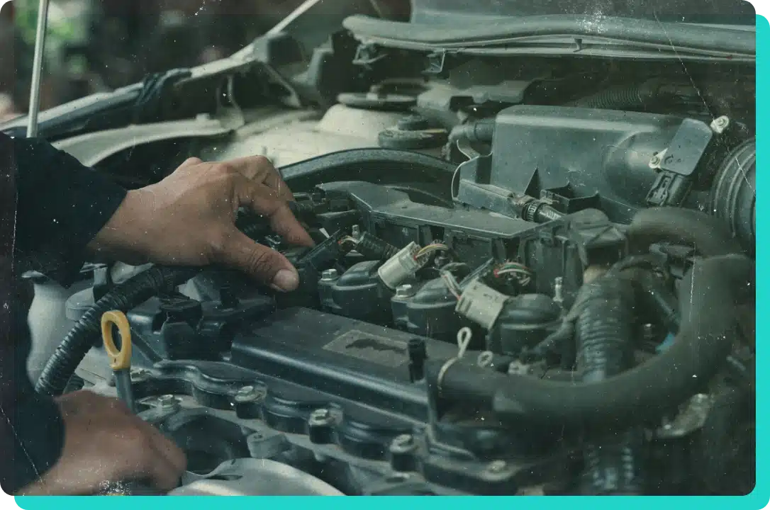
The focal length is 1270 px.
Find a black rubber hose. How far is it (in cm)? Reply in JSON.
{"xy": [637, 382], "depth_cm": 84.6}
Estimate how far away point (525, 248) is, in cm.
99.6
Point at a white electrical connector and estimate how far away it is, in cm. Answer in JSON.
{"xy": [481, 304], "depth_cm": 94.8}
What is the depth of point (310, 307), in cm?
111.5
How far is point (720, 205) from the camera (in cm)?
95.0
